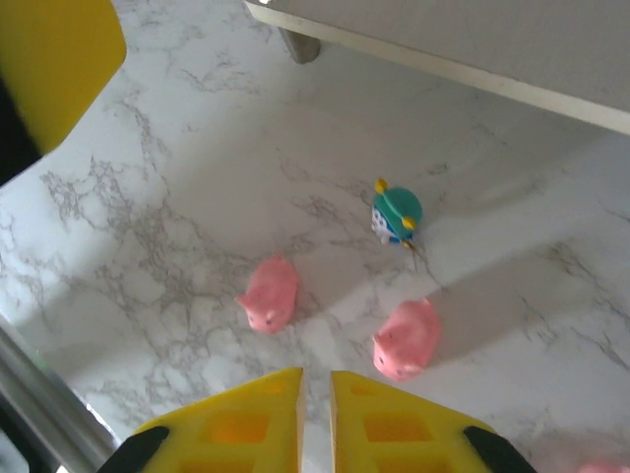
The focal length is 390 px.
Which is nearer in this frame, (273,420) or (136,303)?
(273,420)

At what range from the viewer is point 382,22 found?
0.213 meters

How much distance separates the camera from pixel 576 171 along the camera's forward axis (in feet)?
0.749

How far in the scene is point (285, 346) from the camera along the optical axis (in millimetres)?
252

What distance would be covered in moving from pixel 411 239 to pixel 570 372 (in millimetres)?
111

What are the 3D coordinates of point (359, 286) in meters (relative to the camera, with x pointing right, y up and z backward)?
(0.029, -0.030, -0.248)

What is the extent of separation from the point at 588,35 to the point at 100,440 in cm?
38.5

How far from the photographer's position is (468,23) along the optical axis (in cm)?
19.9

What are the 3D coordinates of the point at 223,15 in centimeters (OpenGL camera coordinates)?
(-7.9, 19.5, -33.4)

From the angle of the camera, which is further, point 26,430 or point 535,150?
point 26,430

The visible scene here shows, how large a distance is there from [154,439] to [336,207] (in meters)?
0.215

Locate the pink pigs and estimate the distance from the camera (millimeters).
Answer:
(269, 294), 237 millimeters

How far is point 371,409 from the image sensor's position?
7.1 centimetres

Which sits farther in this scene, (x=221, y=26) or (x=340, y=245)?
(x=221, y=26)

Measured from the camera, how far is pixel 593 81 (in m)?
0.175

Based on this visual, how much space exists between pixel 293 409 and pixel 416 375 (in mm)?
176

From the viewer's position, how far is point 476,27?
0.197 m

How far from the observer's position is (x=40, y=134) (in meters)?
0.080
